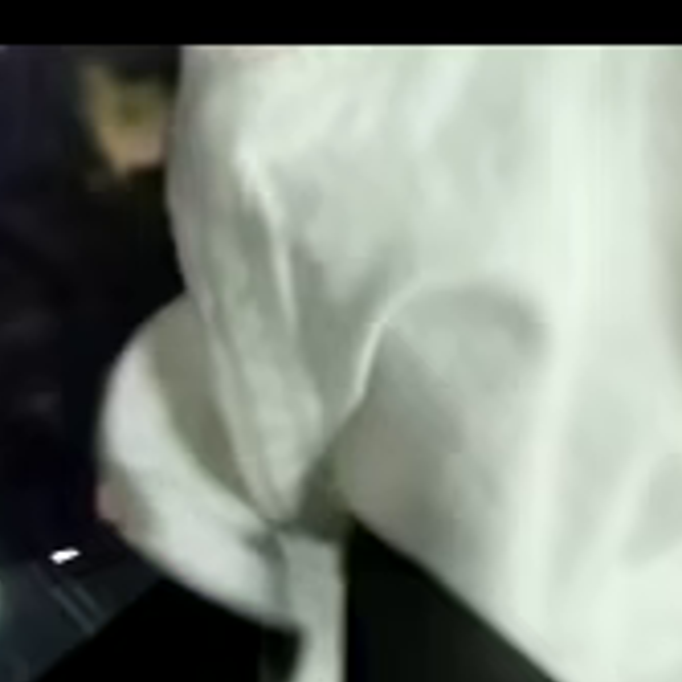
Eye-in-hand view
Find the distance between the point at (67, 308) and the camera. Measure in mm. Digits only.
124
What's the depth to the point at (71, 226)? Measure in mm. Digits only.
119
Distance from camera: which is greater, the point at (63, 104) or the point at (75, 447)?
point at (75, 447)
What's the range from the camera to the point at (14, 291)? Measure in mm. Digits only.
118
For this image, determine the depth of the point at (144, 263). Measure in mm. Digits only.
129
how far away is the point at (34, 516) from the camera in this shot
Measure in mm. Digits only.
134
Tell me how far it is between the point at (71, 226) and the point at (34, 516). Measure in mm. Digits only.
43
